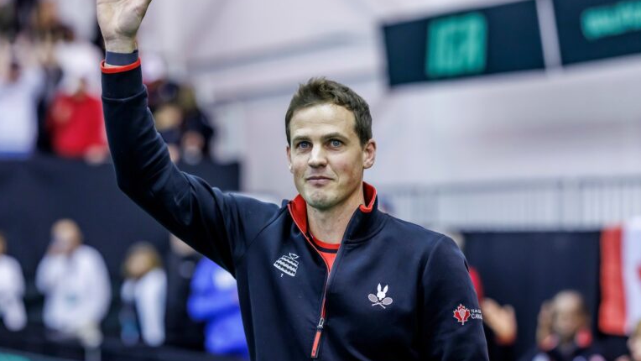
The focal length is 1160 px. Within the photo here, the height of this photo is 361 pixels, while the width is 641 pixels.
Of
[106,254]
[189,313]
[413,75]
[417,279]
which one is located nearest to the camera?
[417,279]

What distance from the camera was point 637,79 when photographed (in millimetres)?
11588

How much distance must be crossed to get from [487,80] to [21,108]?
567cm

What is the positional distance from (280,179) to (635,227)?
686 cm

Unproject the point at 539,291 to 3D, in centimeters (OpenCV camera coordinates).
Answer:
(203, 103, 1079)

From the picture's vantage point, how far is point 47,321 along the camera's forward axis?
13.0 meters

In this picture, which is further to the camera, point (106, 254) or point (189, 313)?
point (106, 254)

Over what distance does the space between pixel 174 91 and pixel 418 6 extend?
354 centimetres

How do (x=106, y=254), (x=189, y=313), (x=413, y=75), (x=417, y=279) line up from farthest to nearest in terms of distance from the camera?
(x=106, y=254) > (x=413, y=75) > (x=189, y=313) > (x=417, y=279)

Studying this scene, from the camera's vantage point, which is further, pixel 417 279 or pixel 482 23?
pixel 482 23

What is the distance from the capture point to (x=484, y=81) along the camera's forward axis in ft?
40.1

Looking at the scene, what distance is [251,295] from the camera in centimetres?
313

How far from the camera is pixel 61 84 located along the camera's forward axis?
1455 centimetres

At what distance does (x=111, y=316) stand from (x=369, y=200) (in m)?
11.0

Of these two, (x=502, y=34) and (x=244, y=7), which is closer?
(x=502, y=34)

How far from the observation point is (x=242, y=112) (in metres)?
16.8

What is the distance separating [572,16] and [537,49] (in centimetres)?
56

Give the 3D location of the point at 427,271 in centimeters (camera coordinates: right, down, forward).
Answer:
(27, 23, 297)

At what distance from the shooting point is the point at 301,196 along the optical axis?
3132 mm

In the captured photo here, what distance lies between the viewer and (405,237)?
306cm

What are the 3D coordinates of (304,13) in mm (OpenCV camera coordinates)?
(-224, -2287, 15927)

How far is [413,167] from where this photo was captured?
1419 cm

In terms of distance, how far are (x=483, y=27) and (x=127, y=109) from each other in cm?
868
